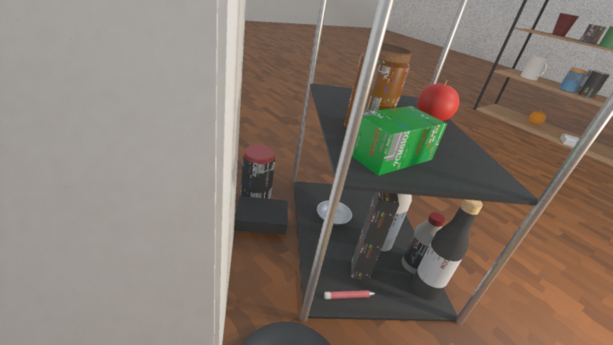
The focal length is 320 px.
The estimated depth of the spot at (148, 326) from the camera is 36.9 cm.
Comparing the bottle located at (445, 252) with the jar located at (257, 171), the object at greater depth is the jar.
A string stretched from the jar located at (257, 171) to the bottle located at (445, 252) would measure 43.6 cm.
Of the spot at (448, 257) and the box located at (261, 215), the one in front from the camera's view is the spot at (448, 257).
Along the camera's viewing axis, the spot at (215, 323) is 38.6 cm out.
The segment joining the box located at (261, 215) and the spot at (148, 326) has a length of 38.3 cm.
